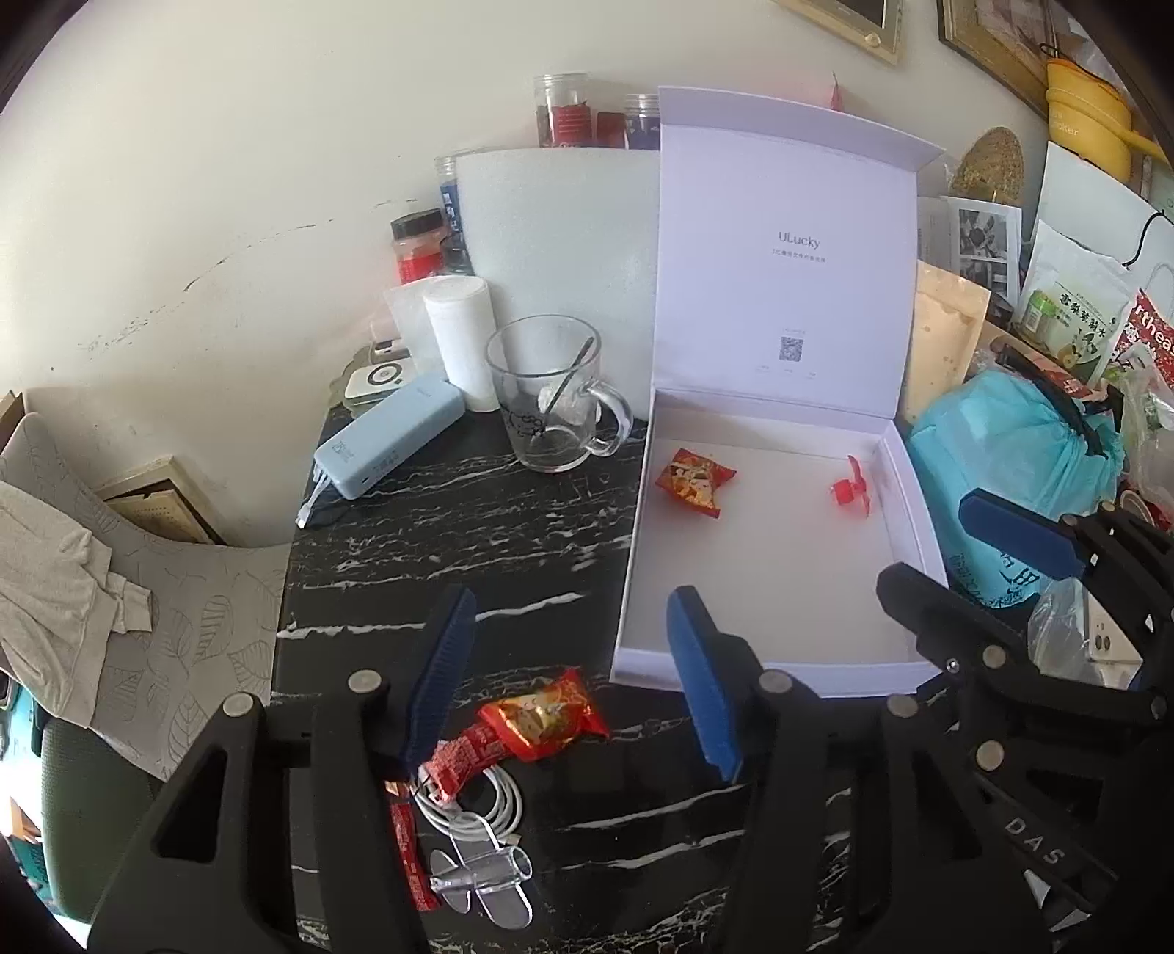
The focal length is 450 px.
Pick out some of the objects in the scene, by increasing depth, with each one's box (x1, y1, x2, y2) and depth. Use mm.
white coiled cable: [414, 765, 522, 844], 198 mm
red snack packet: [479, 668, 610, 762], 218 mm
red snack packet: [423, 718, 510, 802], 222 mm
white cardboard box: [612, 87, 945, 696], 305 mm
glass mug: [486, 315, 632, 473], 313 mm
red plastic clip: [831, 455, 871, 517], 328 mm
red snack packet: [655, 448, 737, 518], 334 mm
red jar: [534, 73, 594, 147], 359 mm
white cylindrical bottle: [423, 275, 499, 412], 360 mm
light blue power bank: [314, 374, 465, 500], 386 mm
red jar: [390, 209, 448, 284], 424 mm

